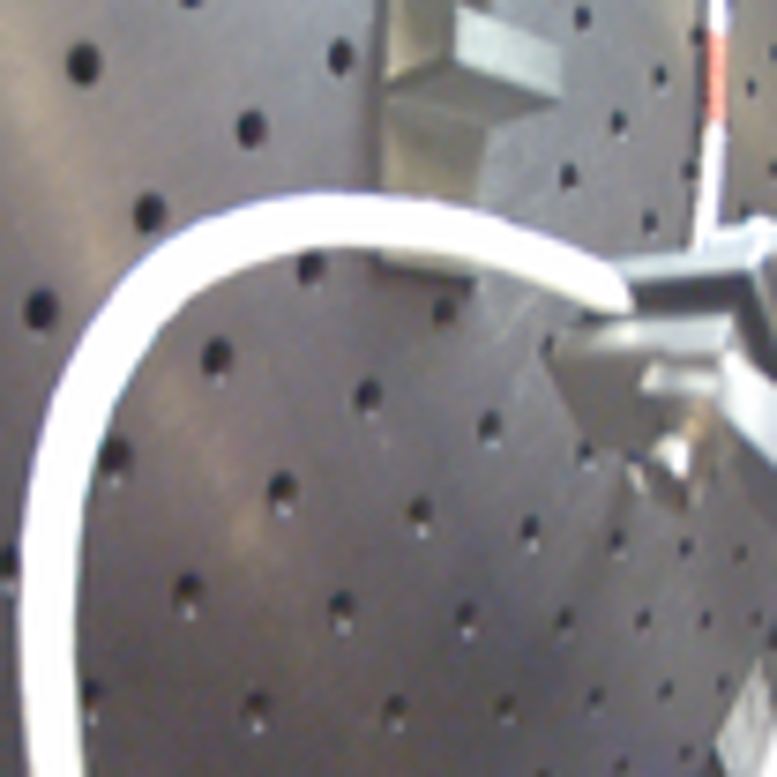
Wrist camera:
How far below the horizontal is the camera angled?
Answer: Around 56 deg.
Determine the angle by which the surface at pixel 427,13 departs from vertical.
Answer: Around 89 deg.
